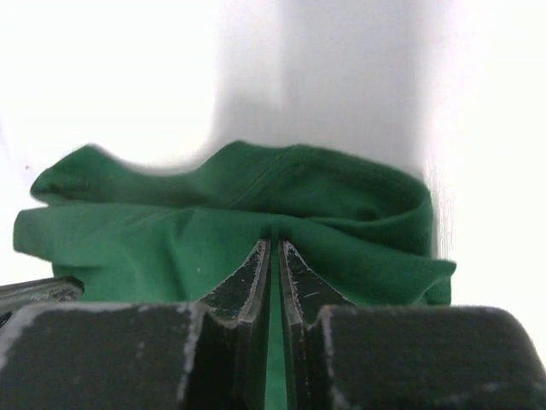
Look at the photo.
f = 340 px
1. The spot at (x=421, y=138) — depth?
Approximately 0.151m
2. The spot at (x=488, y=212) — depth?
Approximately 0.145m
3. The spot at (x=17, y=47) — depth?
Approximately 0.260m
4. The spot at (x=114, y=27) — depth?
Approximately 0.212m
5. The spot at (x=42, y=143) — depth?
Approximately 0.276m
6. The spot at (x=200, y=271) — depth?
Approximately 0.198m
